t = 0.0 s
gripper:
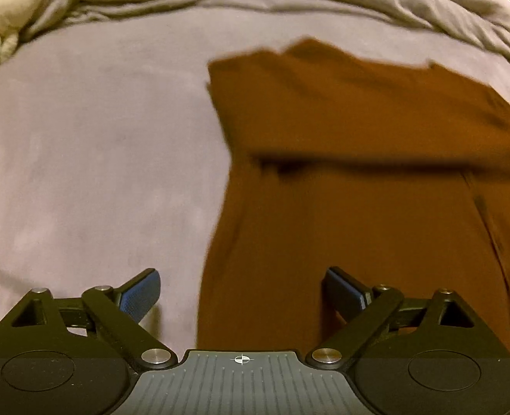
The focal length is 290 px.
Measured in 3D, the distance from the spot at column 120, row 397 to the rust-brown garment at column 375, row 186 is 204 millimetres.
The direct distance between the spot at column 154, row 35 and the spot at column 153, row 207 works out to 365 millimetres.
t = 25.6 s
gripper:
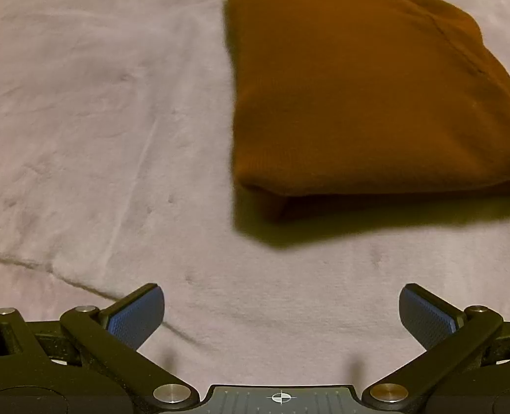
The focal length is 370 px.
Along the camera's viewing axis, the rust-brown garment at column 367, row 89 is 211 millimetres out.
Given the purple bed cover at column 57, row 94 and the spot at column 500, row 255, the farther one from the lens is the purple bed cover at column 57, row 94.
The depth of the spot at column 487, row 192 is 231 millimetres.
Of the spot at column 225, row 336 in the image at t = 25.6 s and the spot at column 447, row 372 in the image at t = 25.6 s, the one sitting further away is the spot at column 225, row 336 in the image at t = 25.6 s.
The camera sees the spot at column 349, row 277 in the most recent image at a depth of 208 millimetres.
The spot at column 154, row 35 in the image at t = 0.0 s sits 405 millimetres from the camera.
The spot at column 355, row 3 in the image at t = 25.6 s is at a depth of 271 millimetres.
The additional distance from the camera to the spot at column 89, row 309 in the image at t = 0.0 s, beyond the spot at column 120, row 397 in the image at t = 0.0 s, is 33 millimetres.
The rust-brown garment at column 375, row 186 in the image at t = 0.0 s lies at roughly 203 millimetres from the camera.
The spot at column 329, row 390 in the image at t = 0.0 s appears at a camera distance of 51 millimetres.
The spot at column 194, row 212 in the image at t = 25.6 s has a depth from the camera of 228 millimetres.
